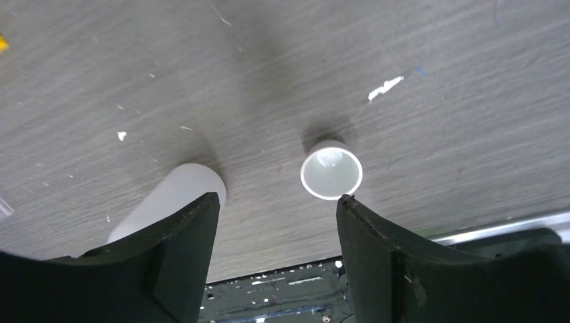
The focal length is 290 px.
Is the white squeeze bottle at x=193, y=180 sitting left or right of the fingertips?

left

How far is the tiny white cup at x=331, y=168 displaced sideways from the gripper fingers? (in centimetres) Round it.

4 centimetres to the right

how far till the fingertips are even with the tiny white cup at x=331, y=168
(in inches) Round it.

2 inches

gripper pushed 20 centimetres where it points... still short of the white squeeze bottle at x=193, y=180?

no

